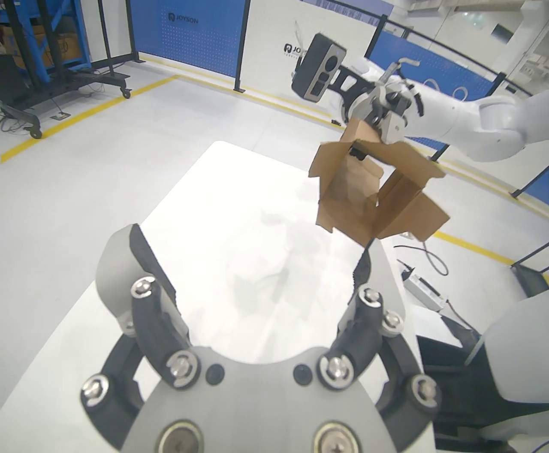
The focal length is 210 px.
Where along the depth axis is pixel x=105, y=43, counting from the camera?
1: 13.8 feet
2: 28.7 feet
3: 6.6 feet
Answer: 3
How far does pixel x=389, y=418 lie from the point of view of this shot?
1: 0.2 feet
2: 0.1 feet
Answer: 1
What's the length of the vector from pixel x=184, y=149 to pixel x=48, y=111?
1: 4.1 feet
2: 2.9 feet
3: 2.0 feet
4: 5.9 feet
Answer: 1
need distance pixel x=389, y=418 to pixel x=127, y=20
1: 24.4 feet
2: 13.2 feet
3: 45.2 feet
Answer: 2
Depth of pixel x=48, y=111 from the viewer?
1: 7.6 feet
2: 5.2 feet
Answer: 2
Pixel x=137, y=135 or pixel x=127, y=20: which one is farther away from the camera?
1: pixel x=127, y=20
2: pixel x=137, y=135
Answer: 1
